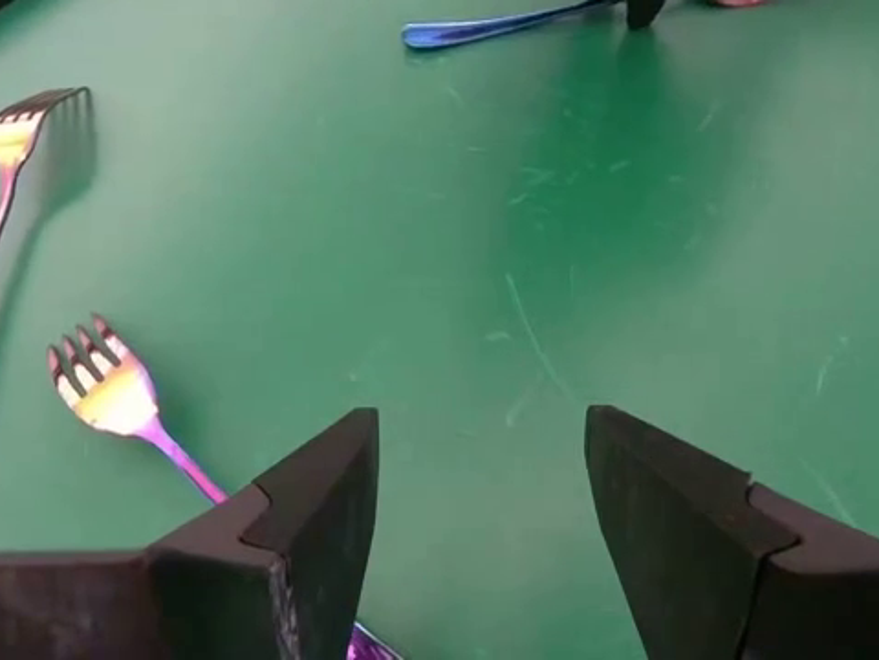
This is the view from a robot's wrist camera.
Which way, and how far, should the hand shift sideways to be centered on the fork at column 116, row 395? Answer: 0.11 m left
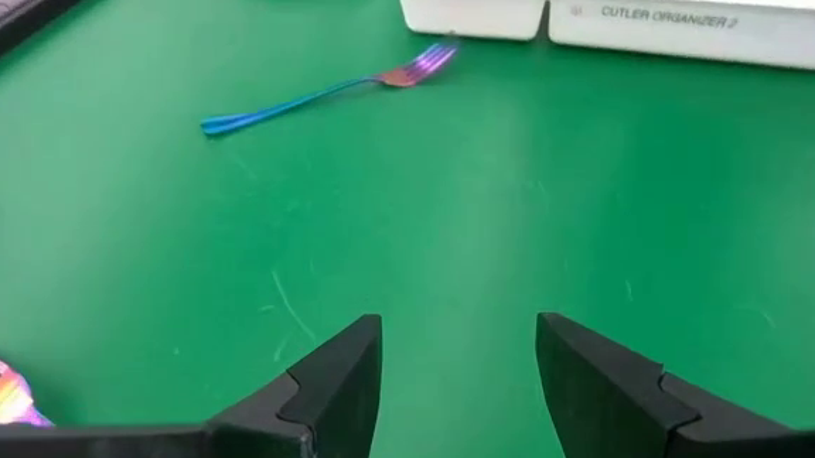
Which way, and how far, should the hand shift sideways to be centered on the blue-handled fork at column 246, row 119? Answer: 0.14 m left
